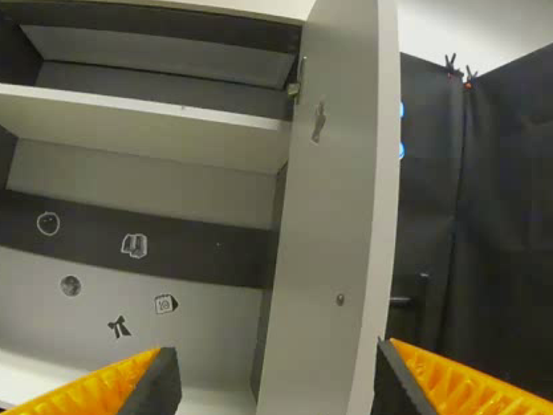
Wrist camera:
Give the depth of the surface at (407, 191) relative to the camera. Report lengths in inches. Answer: Somewhere near 47.7 in.
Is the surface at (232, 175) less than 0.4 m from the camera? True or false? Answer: False
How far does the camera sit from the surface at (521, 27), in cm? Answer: Roughly 200.6 cm.
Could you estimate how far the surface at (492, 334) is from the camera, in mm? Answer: Looks like 1003 mm.
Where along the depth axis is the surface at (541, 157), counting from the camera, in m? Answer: 0.988 m.
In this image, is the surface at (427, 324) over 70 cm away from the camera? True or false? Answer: True
